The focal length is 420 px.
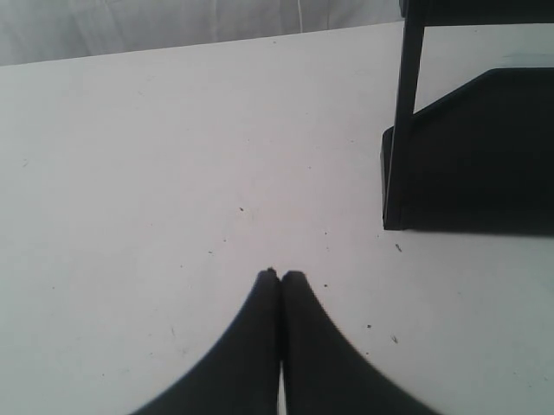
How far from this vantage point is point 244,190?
1.350 feet

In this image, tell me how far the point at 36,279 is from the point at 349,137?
32.5 centimetres

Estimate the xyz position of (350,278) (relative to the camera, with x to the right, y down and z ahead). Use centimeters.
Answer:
(5.6, 6.8, 31.8)

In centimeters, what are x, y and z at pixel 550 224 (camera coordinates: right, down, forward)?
(21.3, 2.8, 33.4)

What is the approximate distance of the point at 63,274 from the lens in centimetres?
35.1

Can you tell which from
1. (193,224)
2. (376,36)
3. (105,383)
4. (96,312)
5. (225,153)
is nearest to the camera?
(105,383)

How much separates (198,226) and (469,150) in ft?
0.856

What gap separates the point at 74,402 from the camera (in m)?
0.261

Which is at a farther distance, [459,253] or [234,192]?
[234,192]

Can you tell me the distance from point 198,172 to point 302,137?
121mm

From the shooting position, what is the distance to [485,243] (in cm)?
33.4

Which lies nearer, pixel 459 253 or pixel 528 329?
pixel 528 329

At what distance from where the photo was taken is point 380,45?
0.628 m

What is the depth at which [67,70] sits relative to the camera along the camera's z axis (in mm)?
669

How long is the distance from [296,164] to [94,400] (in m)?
0.267

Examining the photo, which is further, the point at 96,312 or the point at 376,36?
the point at 376,36

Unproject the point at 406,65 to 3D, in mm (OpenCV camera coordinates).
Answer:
(93, -88, 304)

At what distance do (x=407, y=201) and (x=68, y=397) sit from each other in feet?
0.926

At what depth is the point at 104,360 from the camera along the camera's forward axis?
0.281 meters

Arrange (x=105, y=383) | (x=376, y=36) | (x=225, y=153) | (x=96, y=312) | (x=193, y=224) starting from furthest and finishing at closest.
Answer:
(x=376, y=36)
(x=225, y=153)
(x=193, y=224)
(x=96, y=312)
(x=105, y=383)

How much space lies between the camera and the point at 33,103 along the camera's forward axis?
23.50 inches

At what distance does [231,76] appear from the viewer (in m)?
0.605

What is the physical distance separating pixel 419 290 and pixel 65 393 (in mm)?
242
